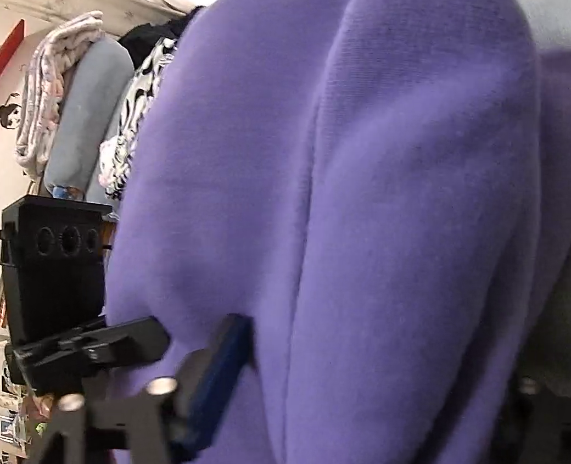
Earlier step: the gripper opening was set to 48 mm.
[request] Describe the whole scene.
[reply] A large piece of soft purple fabric fills most of the view, with parts of a black gripper along the lower edge. Other folded or rolled fabrics, including a grey one and a black-and-white patterned one, are at the upper left. The view appears tilted on its side.
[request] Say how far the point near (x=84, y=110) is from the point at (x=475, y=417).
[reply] about 125 centimeters
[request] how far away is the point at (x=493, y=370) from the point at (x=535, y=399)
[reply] about 2 centimeters
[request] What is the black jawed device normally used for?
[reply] It is normally used for gripping and holding objects.
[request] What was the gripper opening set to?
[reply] 48 mm
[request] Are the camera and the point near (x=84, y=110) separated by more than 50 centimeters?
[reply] yes
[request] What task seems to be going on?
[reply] The gripper seems to be handling a piece of soft fabric, perhaps while folding or stacking laundry.
